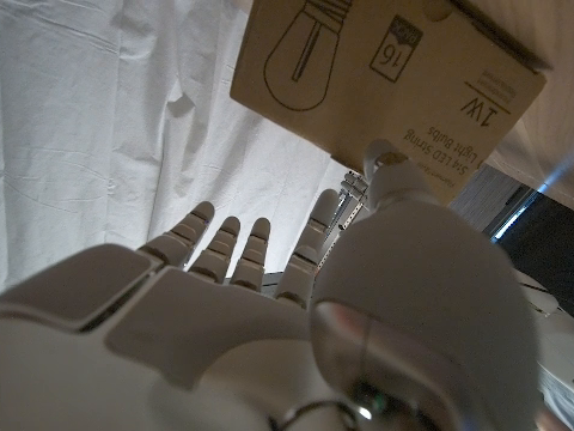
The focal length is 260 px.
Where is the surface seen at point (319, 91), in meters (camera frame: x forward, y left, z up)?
(0.143, -0.018, 0.061)

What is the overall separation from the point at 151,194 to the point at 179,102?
262 mm

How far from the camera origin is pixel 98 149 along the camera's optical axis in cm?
63.3

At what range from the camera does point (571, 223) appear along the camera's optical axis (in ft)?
4.70

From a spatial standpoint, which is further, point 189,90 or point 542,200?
point 542,200

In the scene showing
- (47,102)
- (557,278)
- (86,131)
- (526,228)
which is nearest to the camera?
(47,102)

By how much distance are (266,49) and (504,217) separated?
206.0 cm

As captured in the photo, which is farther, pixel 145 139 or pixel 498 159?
pixel 145 139

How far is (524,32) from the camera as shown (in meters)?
0.13

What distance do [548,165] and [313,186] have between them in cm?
81.0

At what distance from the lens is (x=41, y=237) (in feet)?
2.18

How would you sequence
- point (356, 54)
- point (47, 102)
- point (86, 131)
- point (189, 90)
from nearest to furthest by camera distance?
point (356, 54)
point (47, 102)
point (86, 131)
point (189, 90)

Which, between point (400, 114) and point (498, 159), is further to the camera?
point (498, 159)

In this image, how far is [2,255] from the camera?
0.64 metres

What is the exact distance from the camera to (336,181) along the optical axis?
3.927 feet

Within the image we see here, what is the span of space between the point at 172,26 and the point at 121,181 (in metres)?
0.37

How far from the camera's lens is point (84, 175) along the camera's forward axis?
2.112 ft

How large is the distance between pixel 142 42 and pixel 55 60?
0.538ft

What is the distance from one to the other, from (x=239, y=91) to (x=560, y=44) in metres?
0.15

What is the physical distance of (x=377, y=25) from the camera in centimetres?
13.2

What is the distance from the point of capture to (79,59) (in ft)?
1.73

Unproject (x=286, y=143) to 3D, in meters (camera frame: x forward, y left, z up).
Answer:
(0.924, 0.002, 0.231)

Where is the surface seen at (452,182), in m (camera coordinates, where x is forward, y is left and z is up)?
(0.165, -0.102, 0.019)
